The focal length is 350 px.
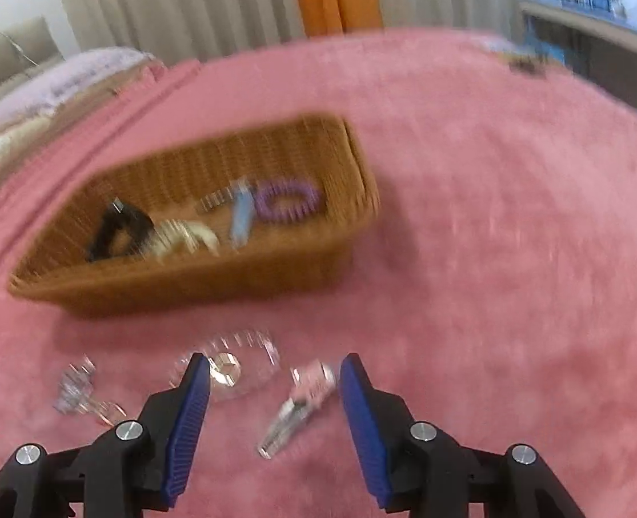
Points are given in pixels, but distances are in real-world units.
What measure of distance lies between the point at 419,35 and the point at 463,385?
46.90 inches

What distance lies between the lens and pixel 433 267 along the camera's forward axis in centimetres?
22.7

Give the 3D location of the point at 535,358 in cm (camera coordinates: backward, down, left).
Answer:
(-16.3, 5.2, -12.2)

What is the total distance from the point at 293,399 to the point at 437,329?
0.089 metres

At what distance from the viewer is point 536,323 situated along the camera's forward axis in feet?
0.589

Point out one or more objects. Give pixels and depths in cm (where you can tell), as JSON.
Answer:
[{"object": "clear clip", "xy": [76, 391]}, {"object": "pink blanket", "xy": [508, 250], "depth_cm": 22.6}, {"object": "pink-and-silver clip", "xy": [301, 406], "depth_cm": 17.0}, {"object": "wicker basket", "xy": [188, 284]}]

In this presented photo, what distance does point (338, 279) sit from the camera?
9.08 inches

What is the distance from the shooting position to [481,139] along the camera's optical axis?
35.4 cm

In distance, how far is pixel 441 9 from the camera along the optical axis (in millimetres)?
1483

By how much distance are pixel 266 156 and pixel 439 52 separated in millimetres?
710

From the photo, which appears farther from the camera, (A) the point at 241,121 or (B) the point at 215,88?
(B) the point at 215,88

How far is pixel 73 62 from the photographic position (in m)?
0.860

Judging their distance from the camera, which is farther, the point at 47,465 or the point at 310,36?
the point at 310,36

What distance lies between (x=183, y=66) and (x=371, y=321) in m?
1.329

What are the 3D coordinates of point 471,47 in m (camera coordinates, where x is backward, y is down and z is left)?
(-0.799, -0.595, -0.446)

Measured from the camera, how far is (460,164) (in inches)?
12.54

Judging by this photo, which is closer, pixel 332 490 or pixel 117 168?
pixel 332 490

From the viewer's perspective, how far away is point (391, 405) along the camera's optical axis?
0.294ft
